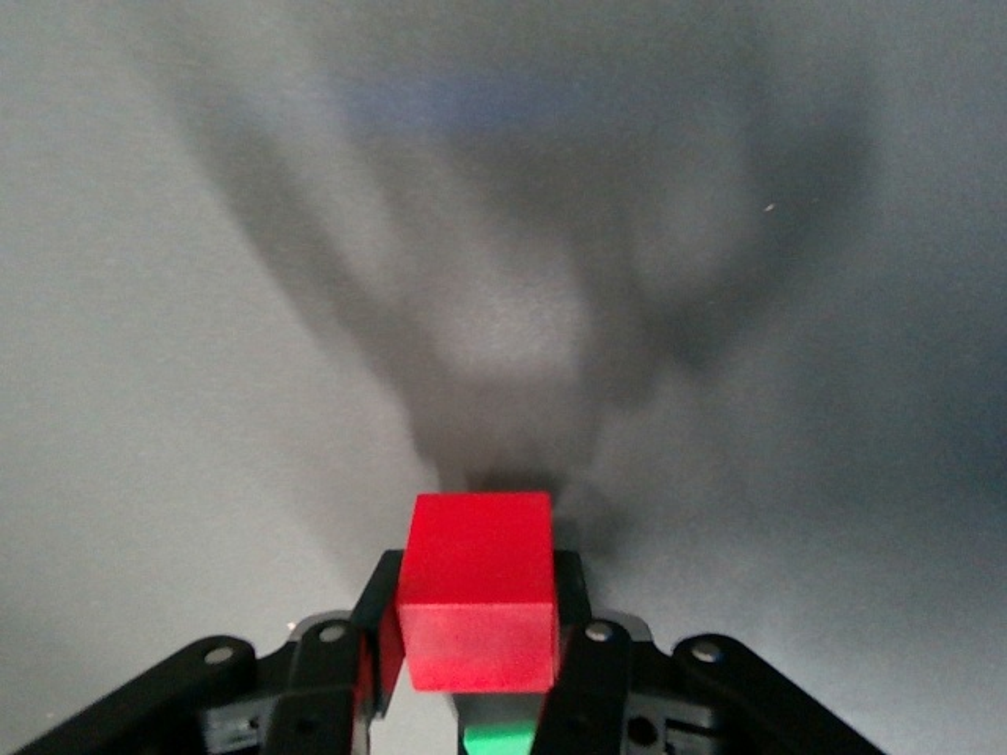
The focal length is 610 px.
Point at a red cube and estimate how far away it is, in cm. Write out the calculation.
Pixel: (480, 590)
Opposite edges: (477, 493), (477, 692)
Apparent size = 692 - 493 = 199 px
Physical size ≈ 4.5 cm
Distance from the camera = focal length * physical size / apparent size = 610 * 4.5 / 199 = 13.8 cm
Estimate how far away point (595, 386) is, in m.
0.156
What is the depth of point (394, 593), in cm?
13.8
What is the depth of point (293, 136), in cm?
12.5
